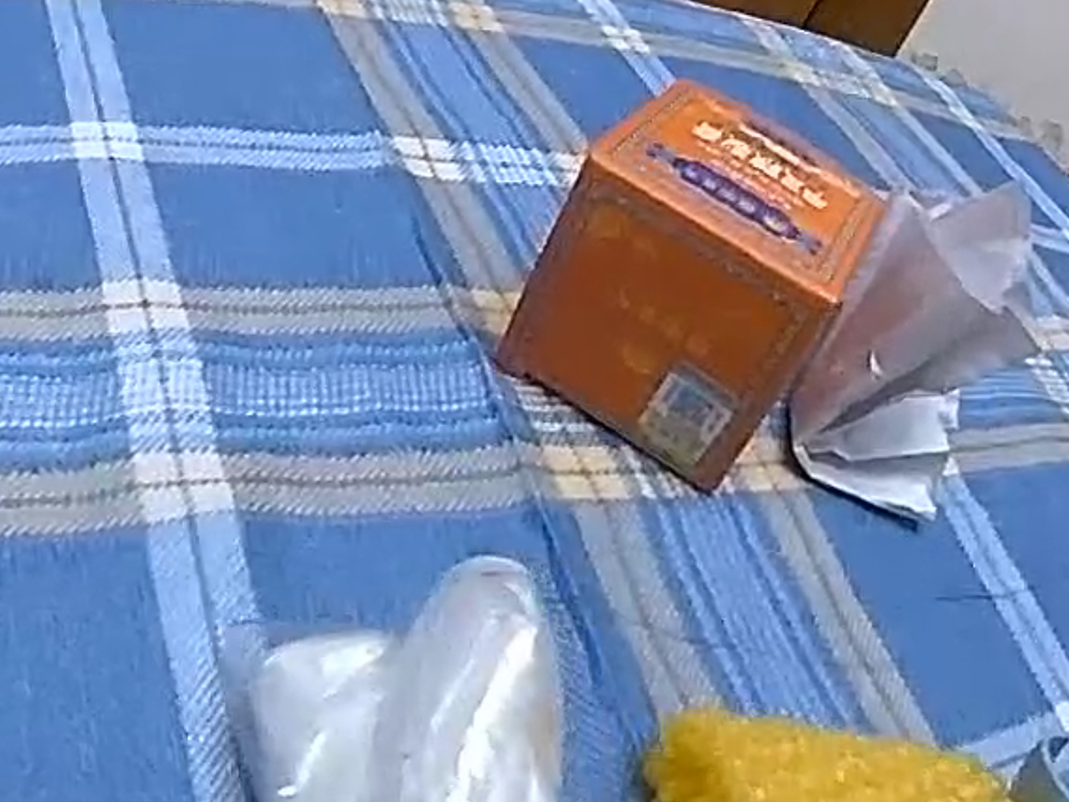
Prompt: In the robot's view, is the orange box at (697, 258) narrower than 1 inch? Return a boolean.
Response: false

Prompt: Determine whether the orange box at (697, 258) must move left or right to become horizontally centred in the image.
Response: left

